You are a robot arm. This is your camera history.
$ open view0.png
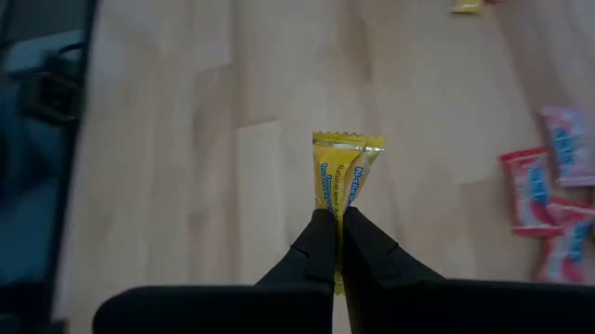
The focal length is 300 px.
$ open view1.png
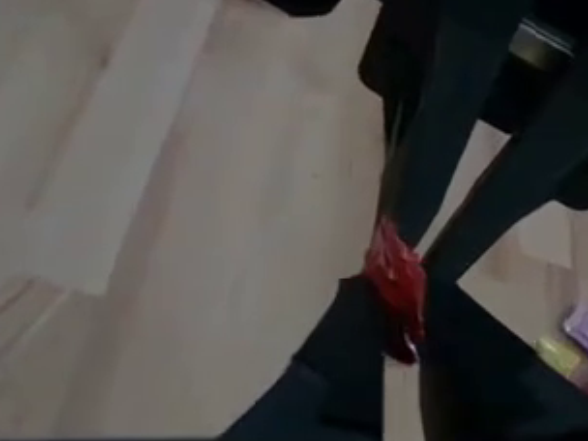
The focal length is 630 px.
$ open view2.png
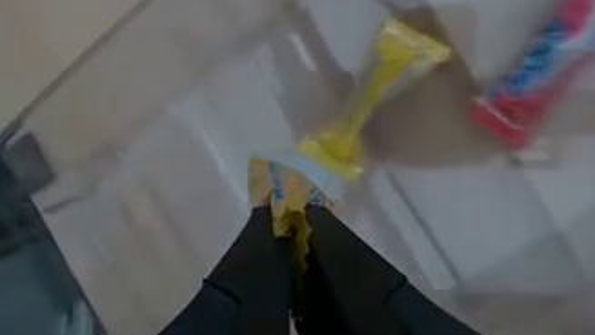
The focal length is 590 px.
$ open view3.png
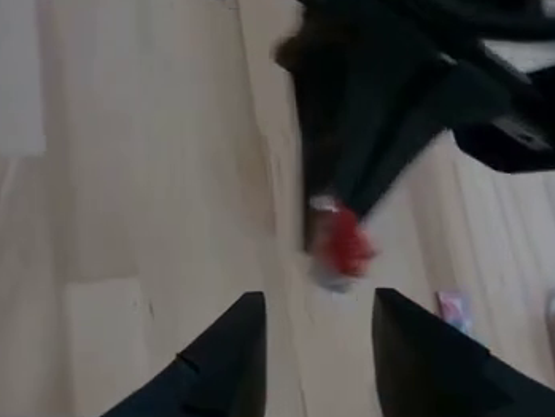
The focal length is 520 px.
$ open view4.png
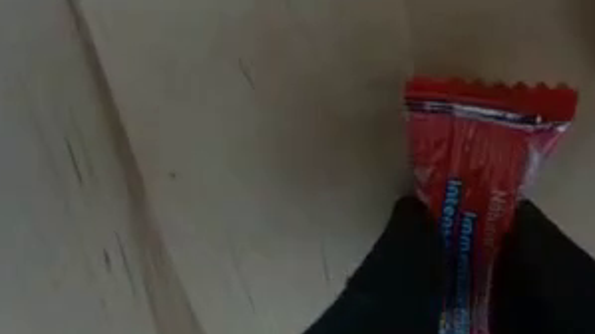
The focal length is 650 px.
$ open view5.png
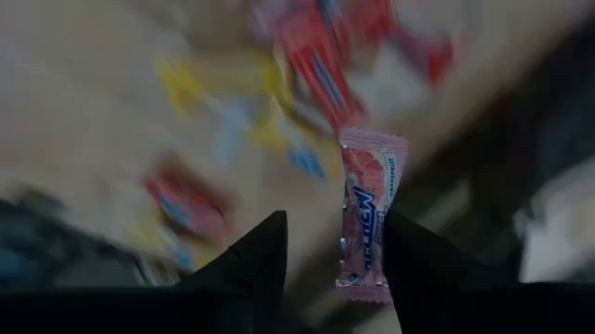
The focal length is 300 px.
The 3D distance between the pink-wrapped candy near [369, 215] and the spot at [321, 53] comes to 3 inches.
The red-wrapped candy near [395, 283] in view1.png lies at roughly 4 inches from the camera.
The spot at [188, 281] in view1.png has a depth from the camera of 13 inches.
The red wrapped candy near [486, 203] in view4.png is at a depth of 4 inches.
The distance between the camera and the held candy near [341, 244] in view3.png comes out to 6 inches.
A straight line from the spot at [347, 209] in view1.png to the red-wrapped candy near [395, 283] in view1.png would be 11 inches long.
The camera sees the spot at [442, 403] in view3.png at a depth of 3 inches.
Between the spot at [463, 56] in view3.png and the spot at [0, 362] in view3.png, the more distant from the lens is the spot at [0, 362] in view3.png.
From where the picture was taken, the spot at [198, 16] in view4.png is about 4 inches away.
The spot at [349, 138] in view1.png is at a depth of 16 inches.
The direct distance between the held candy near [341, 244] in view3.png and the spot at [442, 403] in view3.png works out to 4 inches.
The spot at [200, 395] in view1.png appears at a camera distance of 12 inches.
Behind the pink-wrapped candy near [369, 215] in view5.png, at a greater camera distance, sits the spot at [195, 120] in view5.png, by 3 inches.
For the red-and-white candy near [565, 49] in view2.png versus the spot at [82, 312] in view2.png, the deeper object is the spot at [82, 312] in view2.png.
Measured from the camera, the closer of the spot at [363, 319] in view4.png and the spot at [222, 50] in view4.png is the spot at [363, 319] in view4.png.
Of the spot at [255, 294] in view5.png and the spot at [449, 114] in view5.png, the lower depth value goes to the spot at [255, 294] in view5.png.
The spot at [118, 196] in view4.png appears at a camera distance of 4 inches.
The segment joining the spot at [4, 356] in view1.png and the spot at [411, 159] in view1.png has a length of 9 inches.
